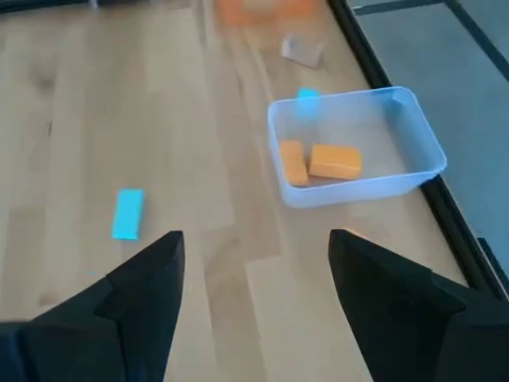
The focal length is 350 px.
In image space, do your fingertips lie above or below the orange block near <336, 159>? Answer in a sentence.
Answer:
In the photo, the fingertips are below the orange block near <336, 159>.
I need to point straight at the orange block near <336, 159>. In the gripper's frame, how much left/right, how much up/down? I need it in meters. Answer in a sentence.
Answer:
Go 0.125 meters to the right and 0.061 meters down.
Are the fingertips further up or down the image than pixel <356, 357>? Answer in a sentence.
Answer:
In the image, the fingertips appear further up.
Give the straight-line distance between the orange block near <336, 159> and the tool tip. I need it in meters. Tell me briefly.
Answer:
Looks like 0.355 meters.
